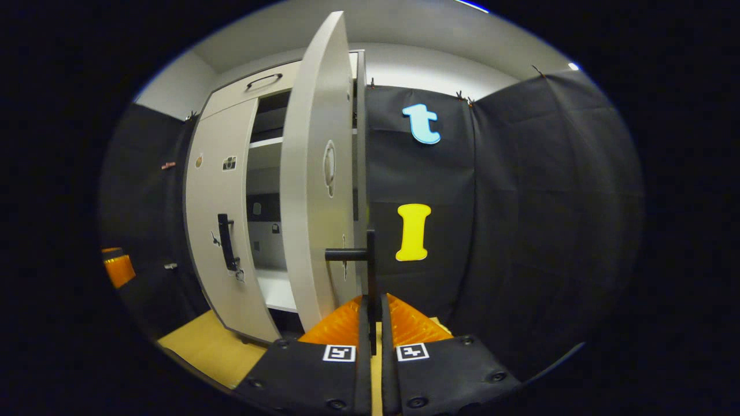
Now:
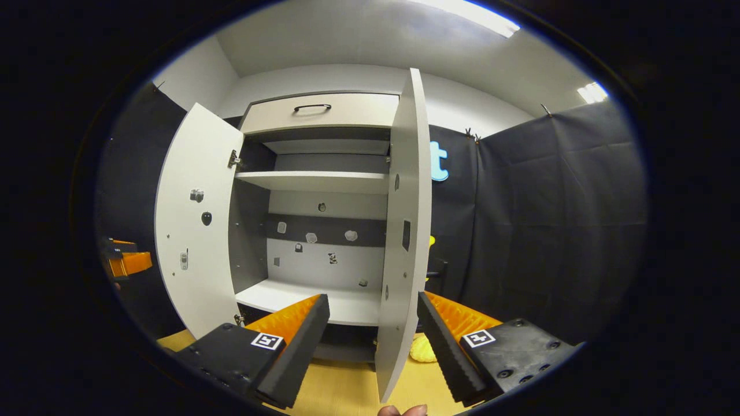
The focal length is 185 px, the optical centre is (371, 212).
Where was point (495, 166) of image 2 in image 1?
[492, 126]
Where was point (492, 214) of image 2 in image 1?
[494, 179]
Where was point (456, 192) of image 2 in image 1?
[451, 156]
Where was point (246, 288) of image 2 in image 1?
hidden
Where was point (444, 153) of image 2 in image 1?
[433, 116]
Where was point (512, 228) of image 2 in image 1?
[518, 194]
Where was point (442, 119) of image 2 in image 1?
[432, 85]
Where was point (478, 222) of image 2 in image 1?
[479, 189]
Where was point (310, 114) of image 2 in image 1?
[261, 86]
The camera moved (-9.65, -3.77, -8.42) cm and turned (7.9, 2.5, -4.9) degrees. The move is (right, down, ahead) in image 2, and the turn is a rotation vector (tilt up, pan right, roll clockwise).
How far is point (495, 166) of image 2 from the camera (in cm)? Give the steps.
In image 1: (492, 126)
Lens distortion: too large to triangulate
Estimated depth ≈ 91.9 cm
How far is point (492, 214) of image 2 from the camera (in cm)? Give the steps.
In image 1: (494, 179)
Lens distortion: too large to triangulate
Estimated depth ≈ 91.1 cm
